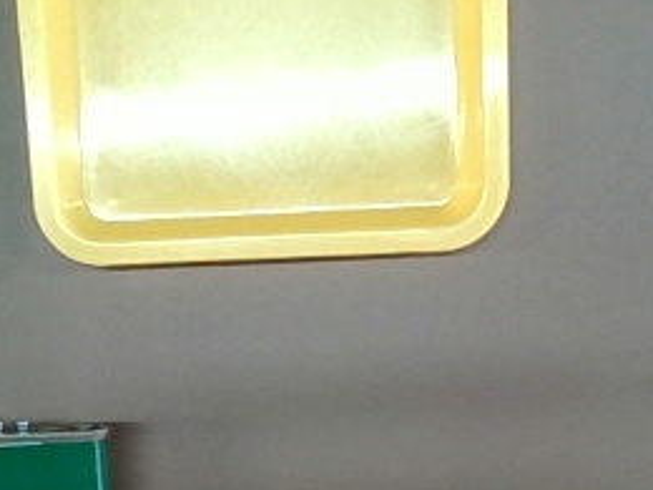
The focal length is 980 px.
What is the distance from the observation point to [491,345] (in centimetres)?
57.5

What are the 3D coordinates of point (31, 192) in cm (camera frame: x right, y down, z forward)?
(-17.3, -3.0, 57.2)

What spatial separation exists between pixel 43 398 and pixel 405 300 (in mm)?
225

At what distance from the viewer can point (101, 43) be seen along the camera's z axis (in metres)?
0.570

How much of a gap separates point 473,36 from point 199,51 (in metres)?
0.153

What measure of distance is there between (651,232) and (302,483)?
0.252 metres

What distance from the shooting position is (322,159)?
57.3 centimetres

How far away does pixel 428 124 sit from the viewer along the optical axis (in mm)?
572

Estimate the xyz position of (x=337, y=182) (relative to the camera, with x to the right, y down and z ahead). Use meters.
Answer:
(0.006, -0.035, 0.573)

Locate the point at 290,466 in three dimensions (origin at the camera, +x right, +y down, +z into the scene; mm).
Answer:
(-22, 134, 576)

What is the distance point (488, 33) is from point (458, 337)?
0.170 m

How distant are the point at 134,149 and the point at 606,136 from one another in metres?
0.271

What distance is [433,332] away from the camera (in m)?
0.575

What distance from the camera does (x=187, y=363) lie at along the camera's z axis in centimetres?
57.5

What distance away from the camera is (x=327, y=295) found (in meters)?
0.574

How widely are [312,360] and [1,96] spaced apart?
0.777ft

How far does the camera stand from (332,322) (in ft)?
1.885

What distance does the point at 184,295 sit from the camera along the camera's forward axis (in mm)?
574
